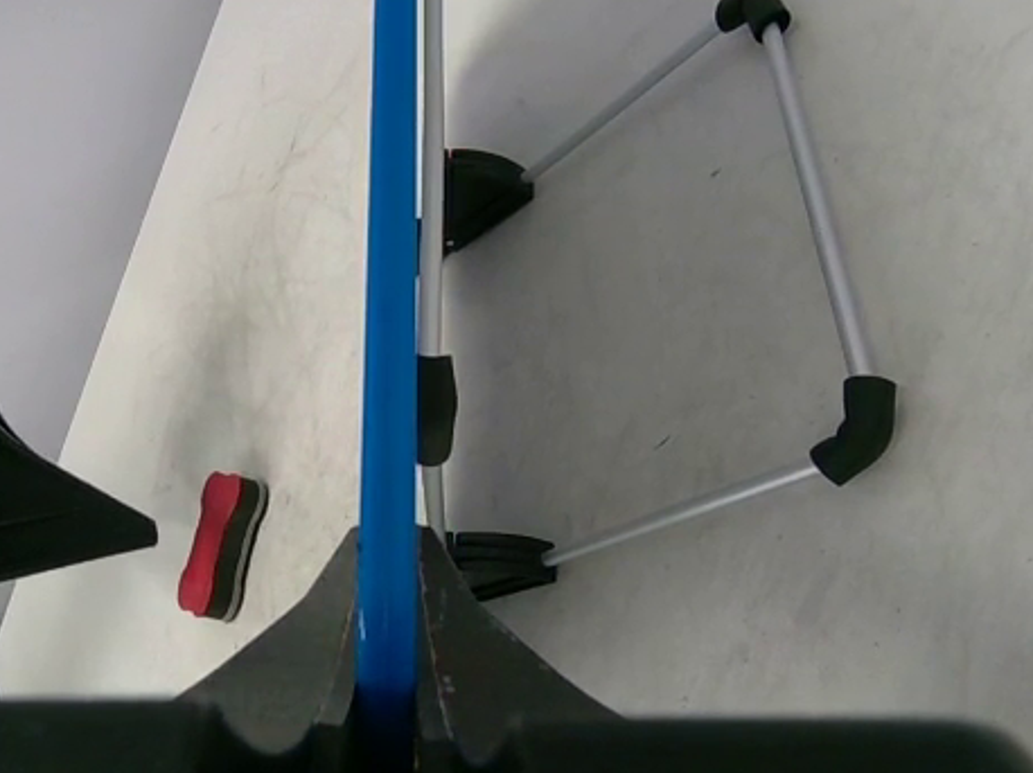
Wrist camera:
Query: how long is the red eraser seen at (237,501)
In inches, please. Just the number.
Result: 2.8
